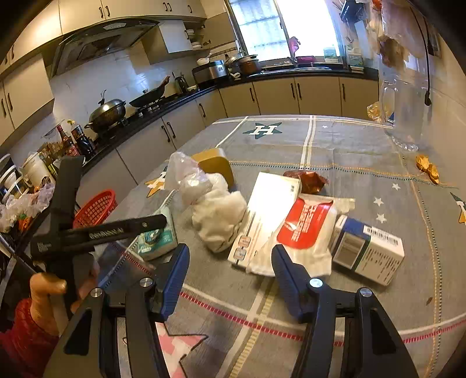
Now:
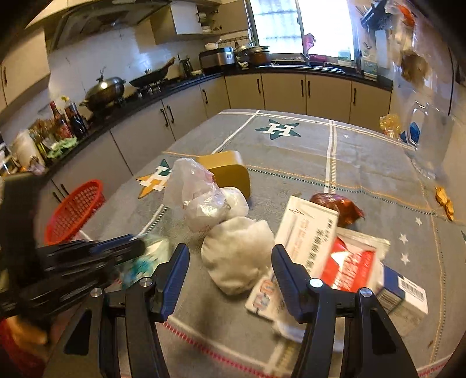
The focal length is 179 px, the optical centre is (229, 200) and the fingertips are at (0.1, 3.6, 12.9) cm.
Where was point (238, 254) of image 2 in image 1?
[216, 213]
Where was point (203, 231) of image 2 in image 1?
[193, 203]
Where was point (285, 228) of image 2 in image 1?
[256, 196]
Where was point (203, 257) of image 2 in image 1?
[193, 221]
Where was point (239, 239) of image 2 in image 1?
[217, 203]
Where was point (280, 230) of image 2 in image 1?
[251, 197]
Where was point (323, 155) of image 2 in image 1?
[300, 145]
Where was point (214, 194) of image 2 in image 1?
[199, 174]
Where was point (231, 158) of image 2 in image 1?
[215, 152]
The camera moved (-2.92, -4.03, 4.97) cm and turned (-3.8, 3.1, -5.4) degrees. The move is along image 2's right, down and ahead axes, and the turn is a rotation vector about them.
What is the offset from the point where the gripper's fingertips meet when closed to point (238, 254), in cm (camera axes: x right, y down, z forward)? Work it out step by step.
Same point in image 1: (216, 213)
Lens distortion: small
With the camera's turn undone = (216, 213) rotated by (3.8, -3.1, 5.4) degrees = (206, 199)
Parallax in y = 199 - 254 = -55 px
Pixels from centre = 199 - 200 = -1 px
Depth = (focal length · move down - pixels from centre · move ahead) / parallax = (179 · (-4.03) - (-1) · 4.97) / (-55) = (-721.37 - (-4.97)) / (-55) = -716.4 / (-55) = 13.0 cm
Right of the camera = (x - centre x) · depth / focal length = (238 - 229) · 13.0 / 179 = 0.7 cm
Down from the camera = (y - centre y) · depth / focal length = (254 - 200) · 13.0 / 179 = 3.9 cm
Offset = (right, down, depth) - fingertips = (0.7, 3.9, 13.0) - (0.1, 3.6, 12.9) = (0.6, 0.3, 0.1) cm
Is that point where the fingertips would close? yes
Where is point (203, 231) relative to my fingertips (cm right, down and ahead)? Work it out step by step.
Same point in image 1: (193, 203)
Lens distortion: small
With the camera's turn undone = (193, 203) rotated by (3.8, -3.1, 5.4) degrees = (183, 187)
Parallax in y = 187 - 231 = -44 px
Pixels from centre = 187 - 200 = -13 px
Depth = (focal length · move down - pixels from centre · move ahead) / parallax = (179 · (-4.03) - (-13) · 4.97) / (-44) = (-721.37 - (-64.61)) / (-44) = -656.76 / (-44) = 14.9 cm
Right of the camera = (x - centre x) · depth / focal length = (203 - 229) · 14.9 / 179 = -2.2 cm
Down from the camera = (y - centre y) · depth / focal length = (231 - 200) · 14.9 / 179 = 2.6 cm
Offset = (right, down, depth) - fingertips = (-2.2, 2.6, 14.9) - (0.1, 3.6, 12.9) = (-2.3, -1.0, 2.0) cm
Is that point where the fingertips would close? no
